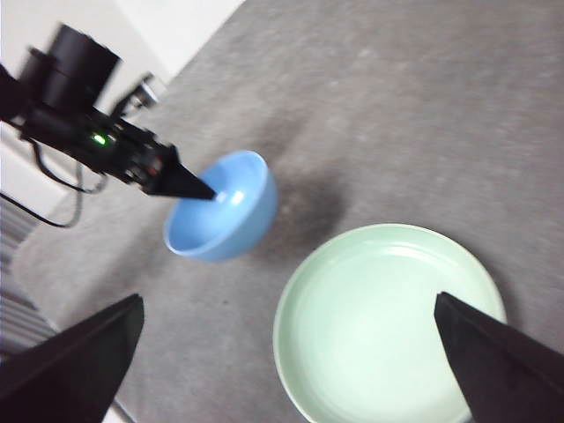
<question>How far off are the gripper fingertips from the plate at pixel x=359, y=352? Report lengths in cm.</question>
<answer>About 26.3 centimetres.</answer>
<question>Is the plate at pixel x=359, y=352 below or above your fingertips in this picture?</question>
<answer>The plate at pixel x=359, y=352 appears below the fingertips in the picture.</answer>
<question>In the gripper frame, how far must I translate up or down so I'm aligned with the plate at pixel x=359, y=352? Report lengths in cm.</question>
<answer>Move 17.8 centimetres down.</answer>
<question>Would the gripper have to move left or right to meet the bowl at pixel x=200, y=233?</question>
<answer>Left, as far as I can tell.</answer>
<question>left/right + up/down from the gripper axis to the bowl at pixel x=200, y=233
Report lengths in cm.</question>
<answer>It's 10.5 centimetres left and 12.4 centimetres down.</answer>
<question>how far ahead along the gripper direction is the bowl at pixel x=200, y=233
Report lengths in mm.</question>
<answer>326 millimetres or so.</answer>
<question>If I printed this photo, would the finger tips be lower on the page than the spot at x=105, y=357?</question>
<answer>No.</answer>
